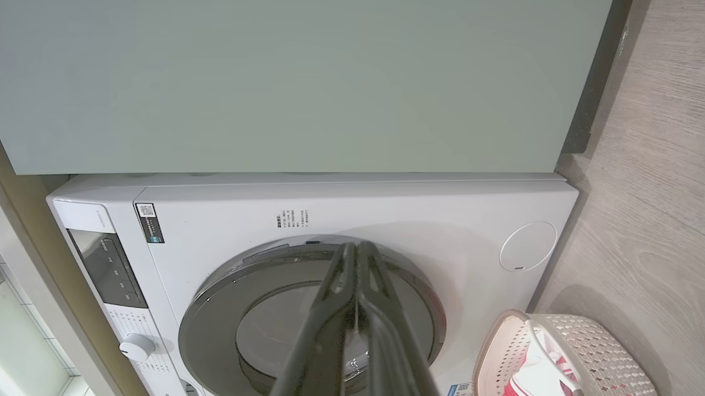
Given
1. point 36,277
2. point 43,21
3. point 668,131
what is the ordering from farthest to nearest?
1. point 36,277
2. point 668,131
3. point 43,21

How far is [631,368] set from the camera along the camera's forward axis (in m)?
0.43

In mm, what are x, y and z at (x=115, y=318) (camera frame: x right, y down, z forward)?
(-444, 226, 562)

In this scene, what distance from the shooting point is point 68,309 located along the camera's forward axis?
20.82 inches

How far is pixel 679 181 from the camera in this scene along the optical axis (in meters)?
0.41

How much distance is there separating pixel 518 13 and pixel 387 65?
0.606 feet

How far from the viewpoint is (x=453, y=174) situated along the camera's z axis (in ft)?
1.75

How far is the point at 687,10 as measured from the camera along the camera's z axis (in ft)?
1.34

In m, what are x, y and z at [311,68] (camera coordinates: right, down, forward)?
(-0.052, -0.166, 0.420)

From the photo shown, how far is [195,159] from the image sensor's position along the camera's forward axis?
0.45m

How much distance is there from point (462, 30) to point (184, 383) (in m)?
0.85

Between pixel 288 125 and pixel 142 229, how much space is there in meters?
0.28

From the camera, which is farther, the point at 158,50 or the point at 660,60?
the point at 660,60

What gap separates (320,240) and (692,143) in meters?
0.54

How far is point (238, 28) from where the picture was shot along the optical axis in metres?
0.39

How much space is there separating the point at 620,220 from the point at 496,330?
28.8 centimetres

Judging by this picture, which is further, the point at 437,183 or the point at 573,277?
the point at 573,277

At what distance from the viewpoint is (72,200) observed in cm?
45.5

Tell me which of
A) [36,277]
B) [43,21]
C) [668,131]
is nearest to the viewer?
[43,21]

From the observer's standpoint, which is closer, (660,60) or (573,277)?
(660,60)

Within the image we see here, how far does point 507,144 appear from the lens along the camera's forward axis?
501 mm

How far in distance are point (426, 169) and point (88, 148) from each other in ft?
1.58

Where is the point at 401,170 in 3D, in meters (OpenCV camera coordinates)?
(0.077, -0.043, 0.495)
